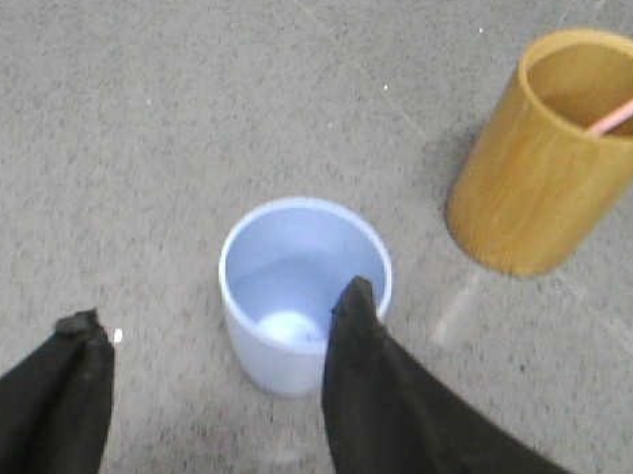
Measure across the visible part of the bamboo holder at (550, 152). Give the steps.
True size ≈ 14.8 cm
Opposite edges: (503, 272), (625, 38)
Apparent size = √((625 − 503)² + (272 − 38)²) = 264 px
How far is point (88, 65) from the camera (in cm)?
52.4
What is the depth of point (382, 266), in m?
0.303
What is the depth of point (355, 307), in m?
0.114
